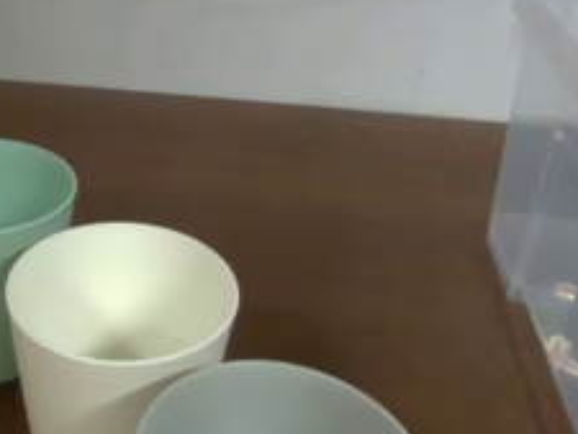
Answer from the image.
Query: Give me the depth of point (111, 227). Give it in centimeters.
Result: 30.0 centimeters
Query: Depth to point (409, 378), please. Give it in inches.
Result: 15.2 inches
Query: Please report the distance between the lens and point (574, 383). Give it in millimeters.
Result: 367 millimeters
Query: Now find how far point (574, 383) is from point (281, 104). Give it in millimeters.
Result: 324 millimeters
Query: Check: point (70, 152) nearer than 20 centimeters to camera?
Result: Nope
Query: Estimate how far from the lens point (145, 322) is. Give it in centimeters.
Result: 32.1 centimeters
